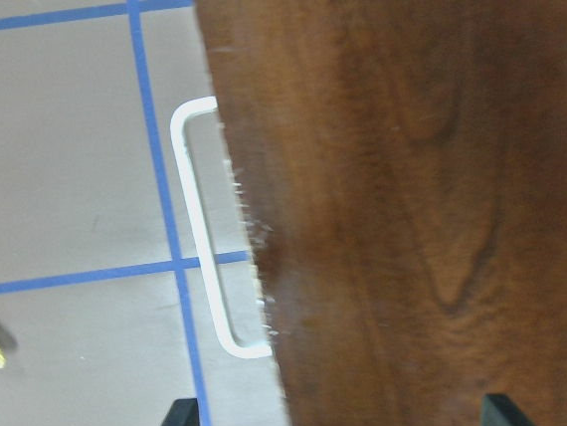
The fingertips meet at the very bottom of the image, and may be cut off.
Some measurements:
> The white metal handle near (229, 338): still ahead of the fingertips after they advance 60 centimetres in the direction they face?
no
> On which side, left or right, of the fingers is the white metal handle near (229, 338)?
left
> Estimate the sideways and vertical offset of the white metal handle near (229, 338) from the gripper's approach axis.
left 8.6 centimetres; down 7.4 centimetres
